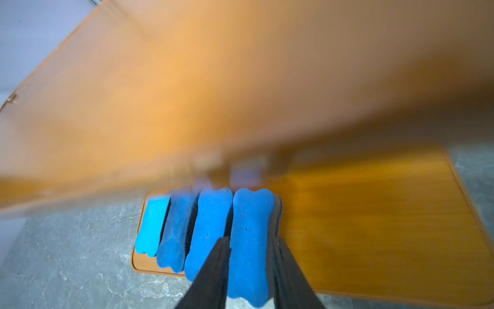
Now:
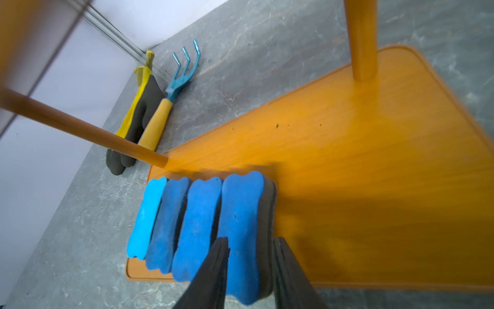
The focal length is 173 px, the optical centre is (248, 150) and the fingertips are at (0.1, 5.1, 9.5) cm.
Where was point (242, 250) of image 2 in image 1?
[253, 260]
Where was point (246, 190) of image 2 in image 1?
[256, 205]
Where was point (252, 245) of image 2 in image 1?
[263, 256]
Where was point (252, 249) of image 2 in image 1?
[262, 260]
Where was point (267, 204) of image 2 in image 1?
[275, 219]
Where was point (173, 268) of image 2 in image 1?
[185, 269]
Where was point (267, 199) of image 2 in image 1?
[275, 214]
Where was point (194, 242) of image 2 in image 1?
[205, 247]
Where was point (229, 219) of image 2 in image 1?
[241, 231]
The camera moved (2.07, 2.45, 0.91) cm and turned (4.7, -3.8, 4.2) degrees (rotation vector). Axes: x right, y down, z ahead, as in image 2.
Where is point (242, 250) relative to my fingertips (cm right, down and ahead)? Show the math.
In image 1: (253, 260)
Lens distortion: small
Corrected for the turn = (253, 260) rotated by (-4.7, 3.8, -4.2) degrees = (274, 281)
Parallax in x = 274 − 242 = 32 px
Pixels from centre = 274 − 248 = 26 px
Depth = (focal length × move right − pixels from centre × move ahead) ÷ parallax = (173 × 2.07 − 26 × 0.91) ÷ 32 = (358.11 − 23.66) ÷ 32 = 334.45 ÷ 32 = 10.5 cm
Right of the camera ≈ -0.3 cm
Down from the camera ≈ 5.7 cm
From the fingertips = (right, down, depth) − fingertips = (-0.3, 5.7, 10.5) − (0.1, 5.1, 9.5) = (-0.4, 0.6, 1.0) cm
If I closed now, would that point be between the fingertips? maybe
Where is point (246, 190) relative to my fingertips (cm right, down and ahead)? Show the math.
In image 1: (256, 205)
Lens distortion: small
Corrected for the turn = (256, 205) rotated by (-4.7, 3.8, -4.2) degrees = (273, 220)
Parallax in y = 220 − 190 = 30 px
Pixels from centre = 220 − 150 = 70 px
Depth = (focal length × move down − pixels from centre × move ahead) ÷ parallax = (173 × 2.45 − 70 × 0.91) ÷ 30 = (423.85 − 63.7) ÷ 30 = 360.15 ÷ 30 = 12.0 cm
Right of the camera ≈ -0.1 cm
Down from the camera ≈ 2.6 cm
From the fingertips = (right, down, depth) − fingertips = (-0.1, 2.6, 12.0) − (0.1, 5.1, 9.5) = (-0.2, -2.5, 2.5) cm
If I closed now, would that point be between the fingertips? no
